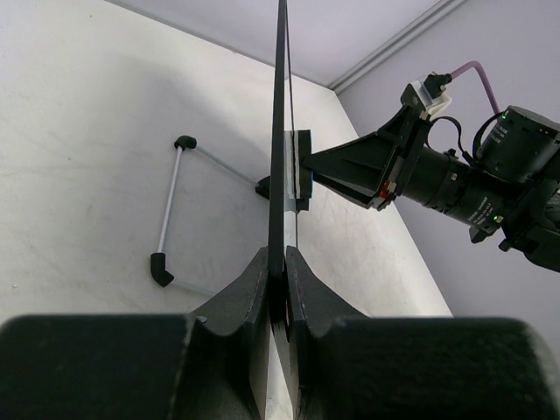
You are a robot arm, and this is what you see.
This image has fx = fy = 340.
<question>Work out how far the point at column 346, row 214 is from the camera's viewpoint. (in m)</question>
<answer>0.575</answer>
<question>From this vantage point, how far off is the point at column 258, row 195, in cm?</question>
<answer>40.0</answer>
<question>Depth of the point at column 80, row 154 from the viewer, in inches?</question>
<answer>9.8</answer>
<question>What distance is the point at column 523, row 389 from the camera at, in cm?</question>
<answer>2.9</answer>
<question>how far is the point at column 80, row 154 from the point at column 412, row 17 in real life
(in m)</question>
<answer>0.796</answer>
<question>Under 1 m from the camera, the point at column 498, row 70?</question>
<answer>Yes.</answer>
